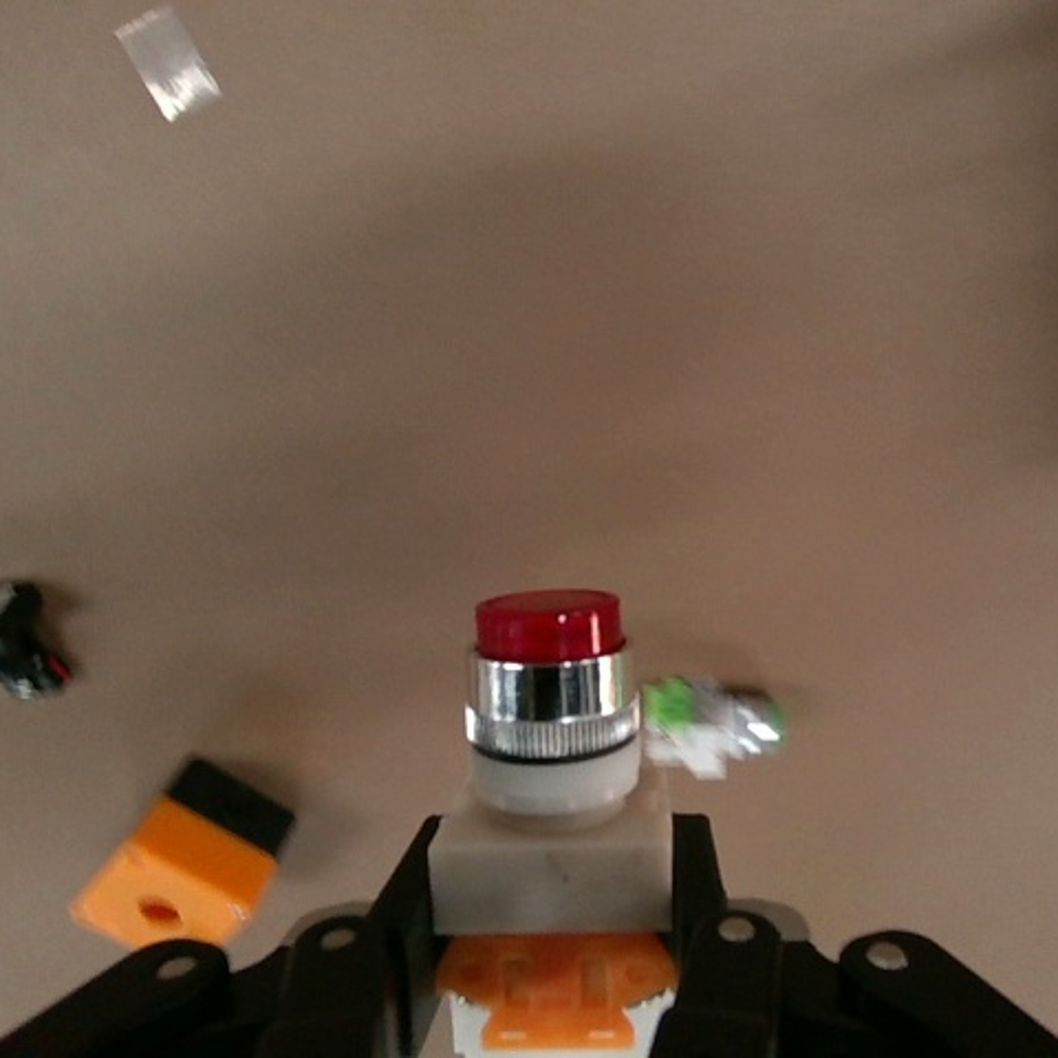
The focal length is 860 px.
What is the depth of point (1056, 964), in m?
0.51
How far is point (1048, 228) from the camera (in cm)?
30.4
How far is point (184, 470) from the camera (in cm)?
37.7
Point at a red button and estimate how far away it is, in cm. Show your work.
Position in the image: (556, 627)
Edges: (477, 625), (620, 625)
Size in the image = 620 - 477 = 143 px
Real size ~ 2.3 cm
Depth = focal length * real size / size in the image = 860 * 2.3 / 143 = 13.8 cm
